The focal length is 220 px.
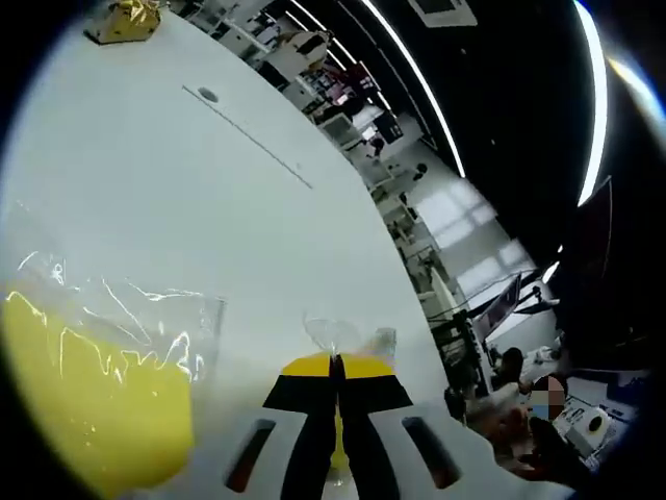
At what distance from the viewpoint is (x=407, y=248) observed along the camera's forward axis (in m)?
4.733

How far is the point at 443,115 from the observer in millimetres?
3581

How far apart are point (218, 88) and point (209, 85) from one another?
2.5cm

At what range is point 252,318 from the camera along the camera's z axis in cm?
14.5

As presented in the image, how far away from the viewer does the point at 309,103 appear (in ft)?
8.136

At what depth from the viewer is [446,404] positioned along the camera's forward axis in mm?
363

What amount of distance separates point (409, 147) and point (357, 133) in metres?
4.458

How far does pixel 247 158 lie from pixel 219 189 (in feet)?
0.303

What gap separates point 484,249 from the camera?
392.0cm

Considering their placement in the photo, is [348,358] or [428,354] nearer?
[348,358]

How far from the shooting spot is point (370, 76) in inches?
97.97

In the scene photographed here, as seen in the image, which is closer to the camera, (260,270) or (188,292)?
(188,292)

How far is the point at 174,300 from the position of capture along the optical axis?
101 mm

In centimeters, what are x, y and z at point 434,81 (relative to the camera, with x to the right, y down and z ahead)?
(182.6, -316.7, 293.2)

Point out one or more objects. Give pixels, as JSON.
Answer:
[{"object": "wrapped yellow block", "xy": [93, 418]}]

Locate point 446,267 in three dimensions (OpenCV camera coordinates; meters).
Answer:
(2.319, 0.349, 4.252)

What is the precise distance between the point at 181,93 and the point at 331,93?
10.483ft

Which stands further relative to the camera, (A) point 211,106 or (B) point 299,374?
(A) point 211,106
